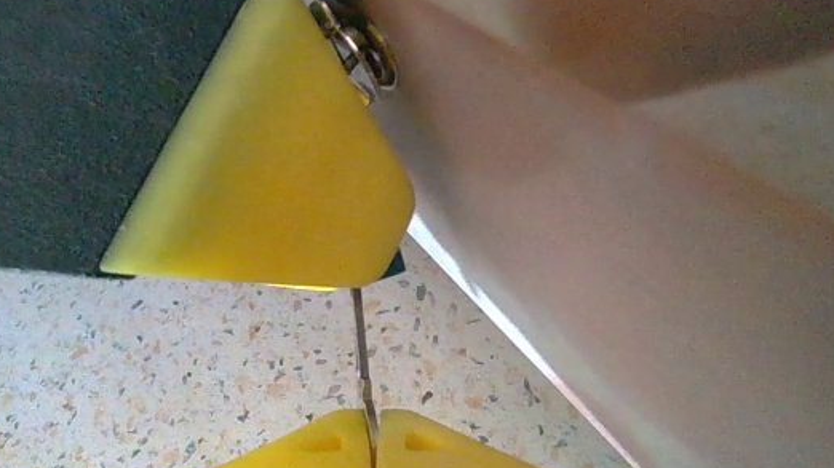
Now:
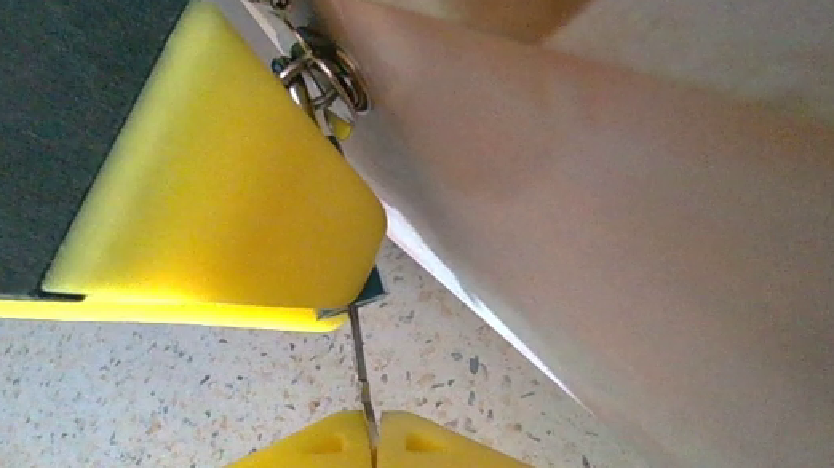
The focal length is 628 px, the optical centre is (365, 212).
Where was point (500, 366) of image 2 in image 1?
[447, 294]
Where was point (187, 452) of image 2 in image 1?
[116, 377]
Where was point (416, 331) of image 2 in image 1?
hidden
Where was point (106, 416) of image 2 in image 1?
[26, 340]
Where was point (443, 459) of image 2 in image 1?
on the gripper
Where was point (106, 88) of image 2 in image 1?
moved
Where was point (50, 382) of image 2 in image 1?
out of view
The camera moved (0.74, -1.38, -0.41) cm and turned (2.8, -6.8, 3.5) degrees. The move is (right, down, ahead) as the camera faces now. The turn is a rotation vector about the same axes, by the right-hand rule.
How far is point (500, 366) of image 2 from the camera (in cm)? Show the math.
Match in image 1: (447, 294)
Lens distortion: small
With the camera's turn undone = (447, 294) rotated by (-2.8, 6.8, -3.5) degrees = (531, 320)
Disparity in y = 320 − 366 = -46 px
Pixels from centre = 320 − 212 = 108 px
Depth = (focal length × move down − pixels from centre × move ahead) / disparity = (628 × (-1.38) − 108 × (-0.41)) / (-46) = (-866.64 − (-44.28)) / (-46) = -822.36 / (-46) = 17.9 cm
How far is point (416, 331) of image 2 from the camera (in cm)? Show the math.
Match in image 1: hidden, so can't triangulate
Depth by eye ≈ 19.1 cm
